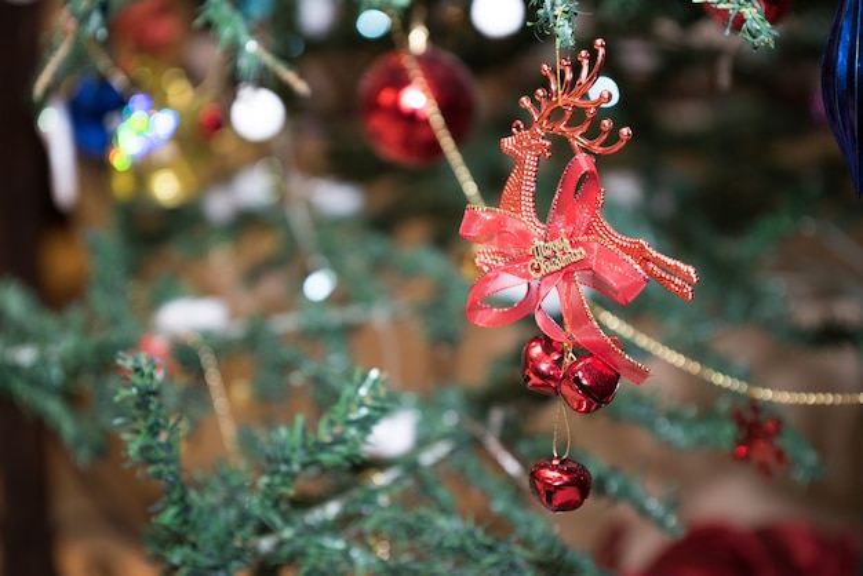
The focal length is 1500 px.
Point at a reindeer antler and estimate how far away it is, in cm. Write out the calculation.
Pixel: (574, 101)
Edges: (560, 61), (594, 153)
Size in the image = sqrt((594 - 560)^2 + (153 - 61)^2) = 98 px
Real size ≈ 3.5 cm
Depth = focal length * real size / size in the image = 1500 * 3.5 / 98 = 53.6 cm
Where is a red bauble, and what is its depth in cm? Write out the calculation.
Pixel: (411, 108)
Edges: (368, 137), (466, 69)
Size in the image = sqrt((466 - 368)^2 + (137 - 69)^2) = 119 px
Real size ≈ 5.8 cm
Depth = focal length * real size / size in the image = 1500 * 5.8 / 119 = 73.1 cm
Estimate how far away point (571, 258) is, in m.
0.549
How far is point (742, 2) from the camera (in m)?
0.529
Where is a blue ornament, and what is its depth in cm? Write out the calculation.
Pixel: (94, 115)
Edges: (91, 156), (95, 77)
Size in the image = sqrt((95 - 91)^2 + (156 - 77)^2) = 79 px
Real size ≈ 4.3 cm
Depth = focal length * real size / size in the image = 1500 * 4.3 / 79 = 81.6 cm
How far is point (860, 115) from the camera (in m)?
0.552
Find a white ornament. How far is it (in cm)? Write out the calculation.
Pixel: (59, 152)
Edges: (51, 97), (68, 210)
Size in the image = sqrt((68 - 51)^2 + (210 - 97)^2) = 114 px
Real size ≈ 6.6 cm
Depth = focal length * real size / size in the image = 1500 * 6.6 / 114 = 86.8 cm
